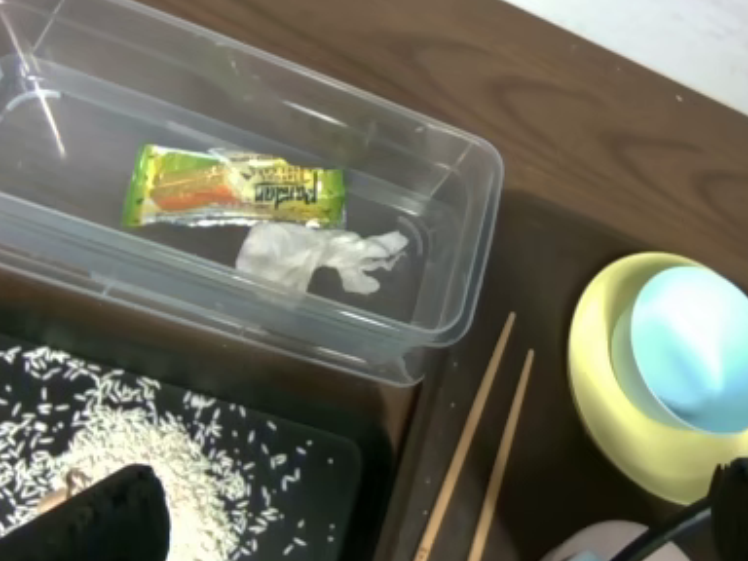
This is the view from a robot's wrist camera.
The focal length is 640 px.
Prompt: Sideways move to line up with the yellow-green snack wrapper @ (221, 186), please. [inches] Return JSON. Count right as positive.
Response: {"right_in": -5.4}

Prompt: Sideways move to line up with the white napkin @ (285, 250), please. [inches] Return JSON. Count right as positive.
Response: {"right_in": -3.6}

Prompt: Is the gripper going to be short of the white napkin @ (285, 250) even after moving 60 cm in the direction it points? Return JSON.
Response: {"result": false}

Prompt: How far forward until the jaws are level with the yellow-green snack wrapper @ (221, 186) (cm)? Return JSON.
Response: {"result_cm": 32.0}

